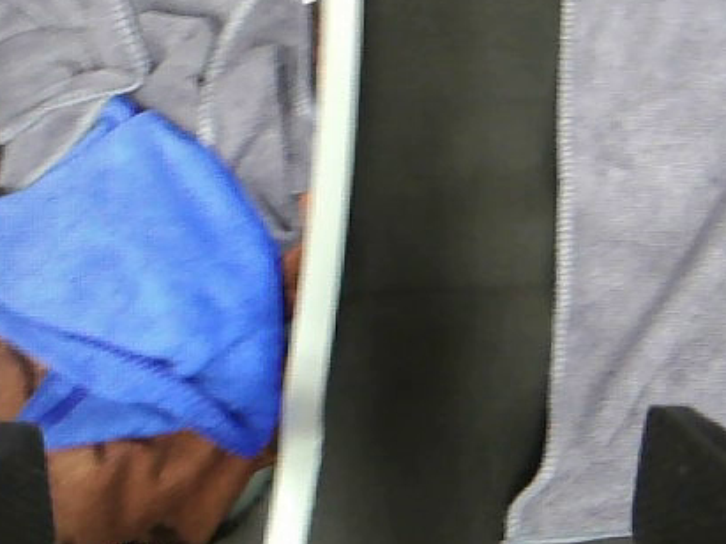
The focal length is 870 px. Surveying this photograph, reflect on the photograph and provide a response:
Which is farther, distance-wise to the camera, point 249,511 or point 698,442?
point 249,511

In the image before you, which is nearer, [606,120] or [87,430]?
[87,430]

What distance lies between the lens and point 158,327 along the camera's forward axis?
361 mm

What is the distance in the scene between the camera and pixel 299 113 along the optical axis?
1.227ft

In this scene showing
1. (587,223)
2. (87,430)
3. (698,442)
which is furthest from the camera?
(587,223)

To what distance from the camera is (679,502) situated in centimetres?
11.0

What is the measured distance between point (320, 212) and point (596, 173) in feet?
0.72

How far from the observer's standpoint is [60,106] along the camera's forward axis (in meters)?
0.37

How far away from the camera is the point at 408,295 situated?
16.88 inches

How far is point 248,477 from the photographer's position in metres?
0.40

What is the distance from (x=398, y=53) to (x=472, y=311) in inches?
5.31

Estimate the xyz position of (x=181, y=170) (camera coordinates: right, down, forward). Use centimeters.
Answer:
(-7.7, -4.3, 36.8)

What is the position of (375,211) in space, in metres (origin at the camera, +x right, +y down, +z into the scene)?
(0.006, -0.030, 0.432)

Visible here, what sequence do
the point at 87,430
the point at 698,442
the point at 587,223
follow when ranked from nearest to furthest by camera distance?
the point at 698,442
the point at 87,430
the point at 587,223

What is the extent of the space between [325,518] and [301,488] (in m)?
0.20

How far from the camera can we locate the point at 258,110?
1.183 ft

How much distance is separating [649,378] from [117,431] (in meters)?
0.25

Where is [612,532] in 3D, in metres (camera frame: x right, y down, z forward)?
(0.117, 0.122, 0.420)

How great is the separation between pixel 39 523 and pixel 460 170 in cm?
34.4

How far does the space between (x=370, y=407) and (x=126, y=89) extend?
7.31 inches

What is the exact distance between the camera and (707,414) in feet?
1.40

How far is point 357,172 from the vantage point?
1.422 feet

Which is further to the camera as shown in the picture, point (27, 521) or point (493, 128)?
point (493, 128)
